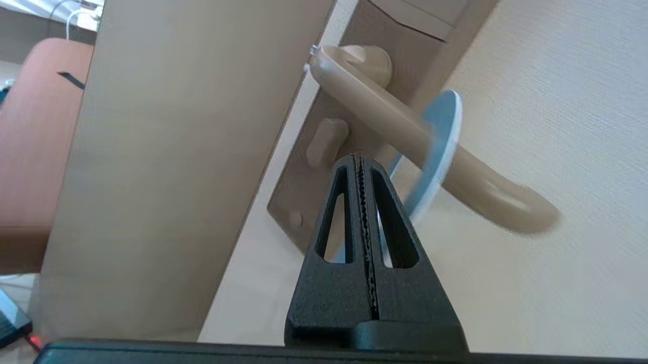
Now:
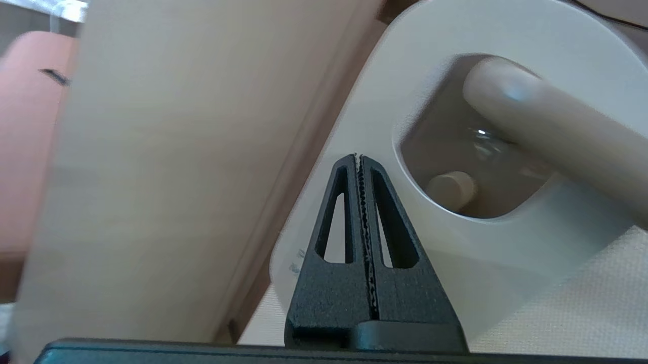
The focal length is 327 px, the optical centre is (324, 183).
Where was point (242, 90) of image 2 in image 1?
[233, 88]
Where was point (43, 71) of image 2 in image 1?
[61, 73]
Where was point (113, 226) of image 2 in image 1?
[123, 207]
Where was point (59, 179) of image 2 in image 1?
[79, 164]
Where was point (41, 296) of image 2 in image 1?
[62, 268]
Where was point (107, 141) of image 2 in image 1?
[119, 132]
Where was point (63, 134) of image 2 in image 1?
[82, 126]
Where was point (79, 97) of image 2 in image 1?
[97, 95]
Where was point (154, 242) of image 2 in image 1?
[158, 224]
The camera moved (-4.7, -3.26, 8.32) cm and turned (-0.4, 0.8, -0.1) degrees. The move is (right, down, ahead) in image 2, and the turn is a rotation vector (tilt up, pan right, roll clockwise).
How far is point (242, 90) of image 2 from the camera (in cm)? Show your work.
Match in image 1: (233, 88)
Lens distortion: small
Corrected for the turn = (233, 88) rotated by (0.4, -0.8, 0.1) degrees = (228, 85)
Disparity in x = 228 - 242 = -14 px
Pixels from centre = 228 - 324 = -96 px
Depth = (focal length * move right - pixels from centre * move ahead) / disparity = (327 * (-4.7) - (-96) * 8.32) / (-14) = (-1536.9 - (-798.72)) / (-14) = -738.18 / (-14) = 52.7 cm
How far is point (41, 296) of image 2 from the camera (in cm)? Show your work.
Match in image 1: (62, 268)
Lens distortion: small
Corrected for the turn = (62, 268) rotated by (0.4, -0.8, 0.1) degrees = (55, 266)
Disparity in y = 266 - 296 = -30 px
Pixels from centre = 266 - 183 = 83 px
Depth = (focal length * move down - pixels from centre * move ahead) / disparity = (327 * (-3.26) - 83 * 8.32) / (-30) = (-1066.02 - 690.56) / (-30) = -1756.58 / (-30) = 58.6 cm
